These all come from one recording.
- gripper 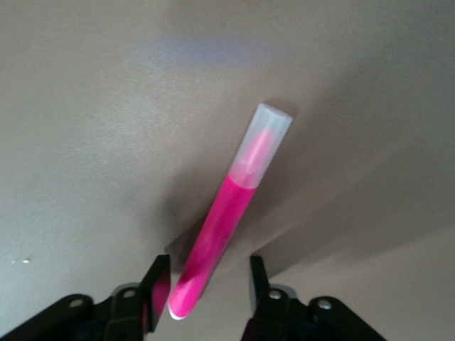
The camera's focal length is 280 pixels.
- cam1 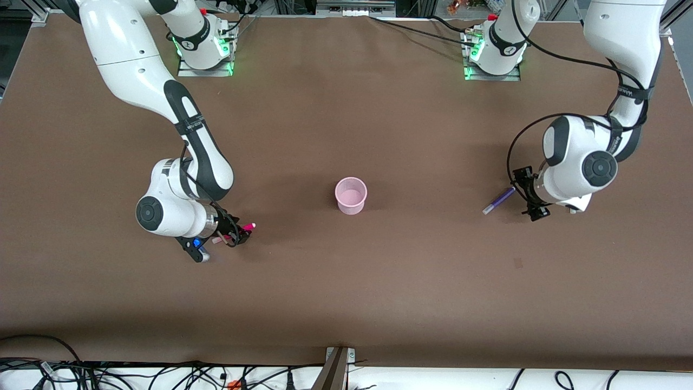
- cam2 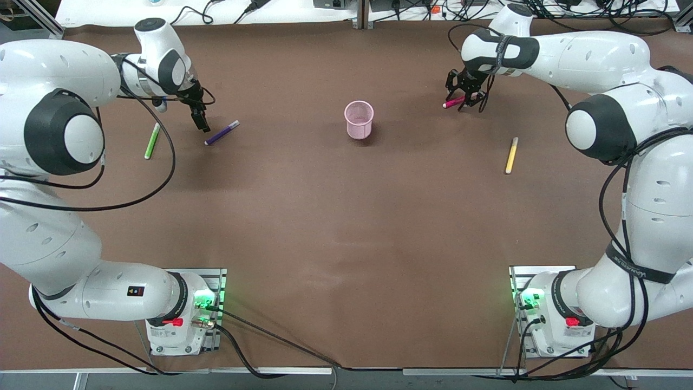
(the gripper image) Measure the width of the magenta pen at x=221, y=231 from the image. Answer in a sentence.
My estimate is 1.5 centimetres.

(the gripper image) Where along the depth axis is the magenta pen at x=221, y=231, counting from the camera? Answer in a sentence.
It's roughly 14.0 centimetres from the lens.

